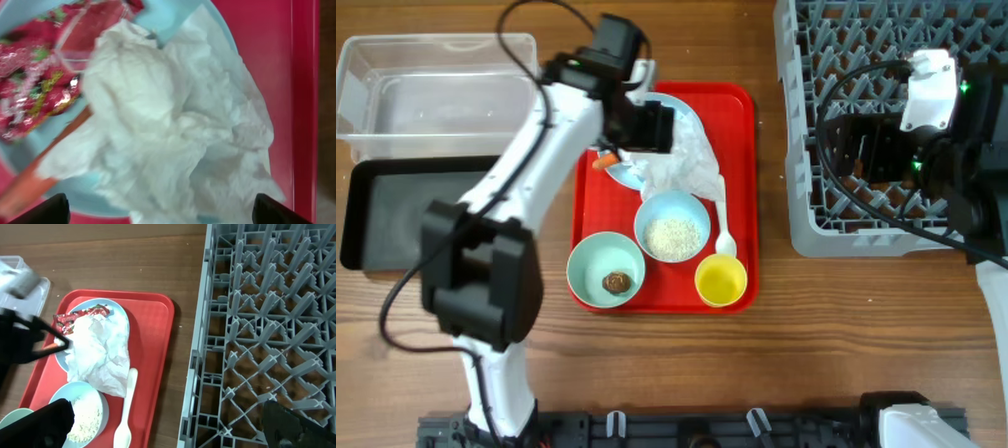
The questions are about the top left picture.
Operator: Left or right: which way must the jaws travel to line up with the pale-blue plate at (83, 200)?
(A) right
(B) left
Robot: (B)
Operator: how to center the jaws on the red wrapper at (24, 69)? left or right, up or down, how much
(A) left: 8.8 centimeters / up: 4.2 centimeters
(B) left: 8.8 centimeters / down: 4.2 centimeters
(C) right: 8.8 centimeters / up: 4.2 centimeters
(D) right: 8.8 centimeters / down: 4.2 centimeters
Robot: (A)
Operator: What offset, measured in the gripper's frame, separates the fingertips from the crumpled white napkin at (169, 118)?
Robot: right: 0.5 centimeters / up: 1.4 centimeters / forward: 5.8 centimeters
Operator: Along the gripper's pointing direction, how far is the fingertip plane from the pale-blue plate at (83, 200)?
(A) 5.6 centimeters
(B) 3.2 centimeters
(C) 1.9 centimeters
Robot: (A)
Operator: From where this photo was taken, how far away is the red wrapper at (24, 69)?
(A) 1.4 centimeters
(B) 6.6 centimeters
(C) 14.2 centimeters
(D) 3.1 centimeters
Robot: (C)
